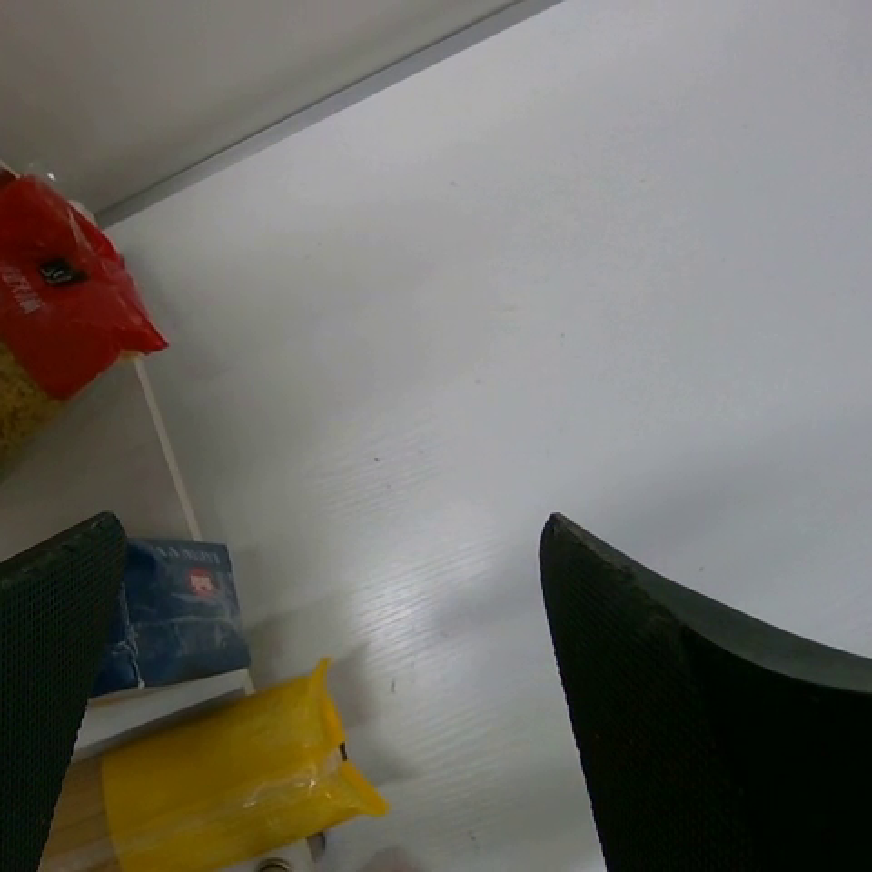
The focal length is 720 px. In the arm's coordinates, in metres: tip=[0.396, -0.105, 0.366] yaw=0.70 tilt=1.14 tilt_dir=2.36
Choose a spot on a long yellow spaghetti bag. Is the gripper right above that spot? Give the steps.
Long yellow spaghetti bag: at (240, 782)
Where the gripper would land: (446, 591)
Gap right in the picture ≈ -0.109 m
Gap up in the picture ≈ -0.108 m
Picture right, in the arm's axes = (cos(yaw), sin(yaw)) = (cos(0.70), sin(0.70)) = (0.765, 0.644)
Picture up, in the arm's axes = (-sin(yaw), cos(yaw)) = (-0.644, 0.765)
Move = gap right × picture right + gap up × picture up = -0.109 × (0.765, 0.644) + (-0.108) × (-0.644, 0.765) = (-0.014, -0.153) m
New position = tip + move = (0.396, -0.105) + (-0.014, -0.153) = (0.382, -0.258) m
Length of the move = √((-0.014)² + (-0.153)²) = 0.154 m
Lined up (within 0.02 m)? 0.154 ≥ 0.02, so no
